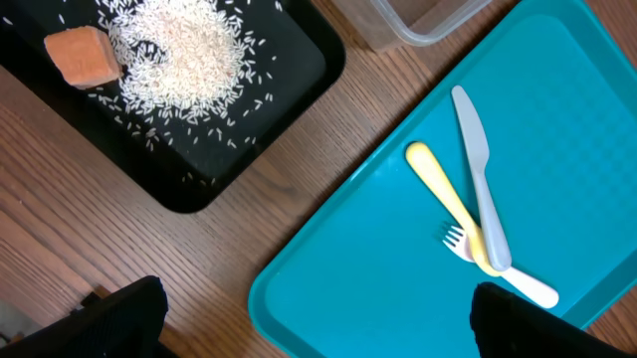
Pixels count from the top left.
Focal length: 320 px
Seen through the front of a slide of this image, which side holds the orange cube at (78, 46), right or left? left
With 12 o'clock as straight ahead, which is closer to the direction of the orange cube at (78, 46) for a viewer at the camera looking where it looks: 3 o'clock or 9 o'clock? 9 o'clock
